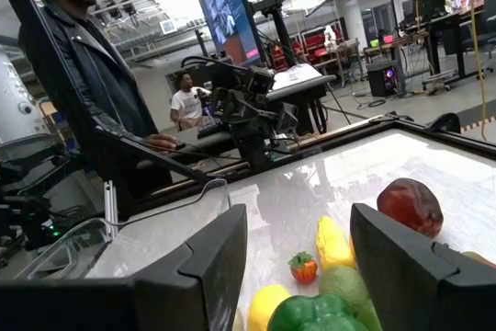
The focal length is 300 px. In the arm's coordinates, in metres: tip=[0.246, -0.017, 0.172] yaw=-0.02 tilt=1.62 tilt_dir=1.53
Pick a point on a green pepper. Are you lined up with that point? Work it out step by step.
Green pepper: pixel (313, 313)
Going straight down, the gripper lands: below the image
Gap right in the image ≈ -0.013 m
Gap up in the image ≈ 0.069 m
Image right, in the arm's axes = (cos(yaw), sin(yaw)) = (cos(-0.02), sin(-0.02)) = (1.000, -0.020)
Image up, in the arm's axes = (-sin(yaw), cos(yaw)) = (0.020, 1.000)
Move = gap right * image right + gap up * image up = -0.013 * (1.000, -0.020) + 0.069 * (0.020, 1.000) = (-0.012, 0.069) m
Target = tip + move = (0.246, -0.017) + (-0.012, 0.069) = (0.234, 0.052) m
Length of the move = sqrt((-0.012)^2 + 0.069^2) = 0.070 m
Lined up (within 0.02 m)? 0.070 >= 0.02, so no
